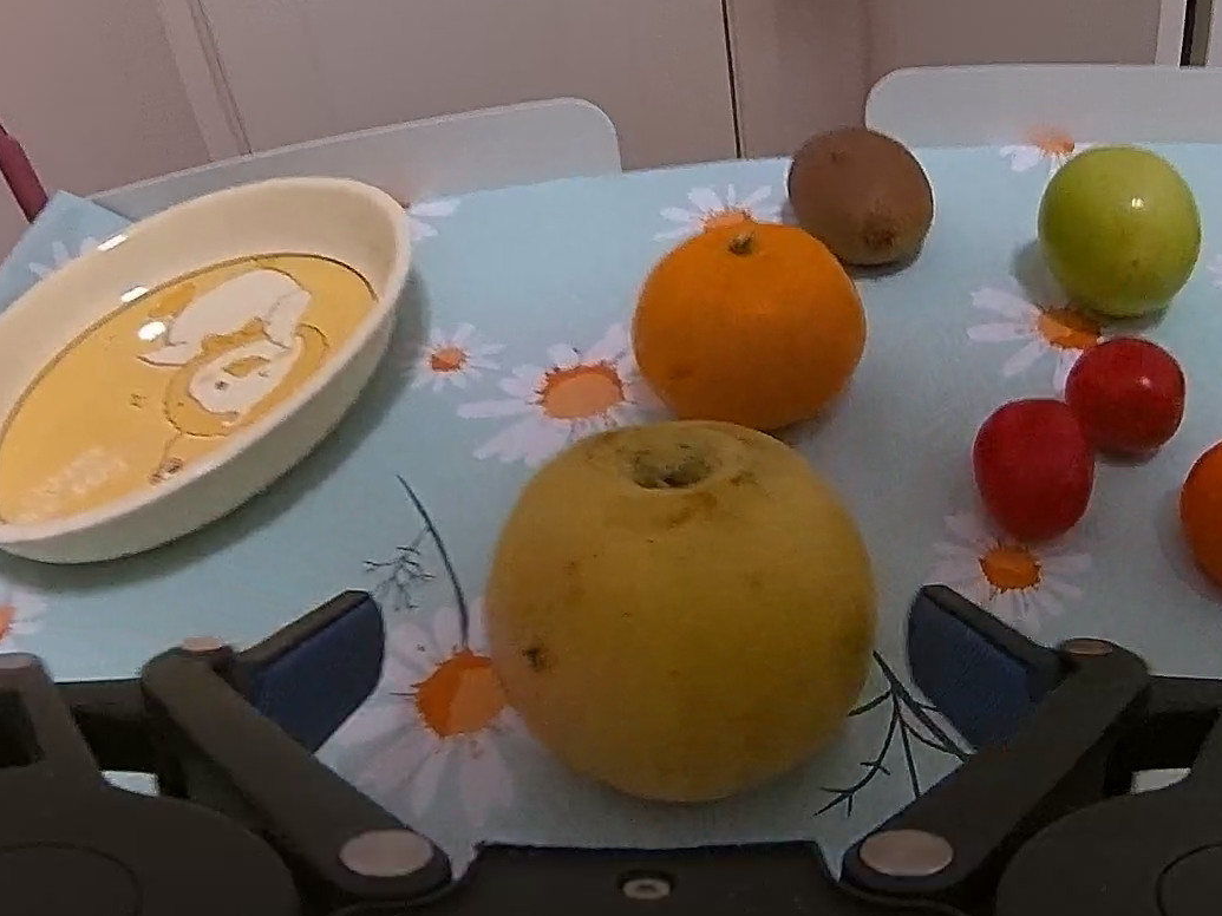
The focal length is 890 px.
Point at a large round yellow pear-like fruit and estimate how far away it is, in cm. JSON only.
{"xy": [681, 591], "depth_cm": 13.4}
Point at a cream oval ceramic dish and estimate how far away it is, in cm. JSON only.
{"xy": [150, 384], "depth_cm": 28.9}
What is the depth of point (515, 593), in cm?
14.8
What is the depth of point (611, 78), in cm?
120.2
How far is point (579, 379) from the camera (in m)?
0.270
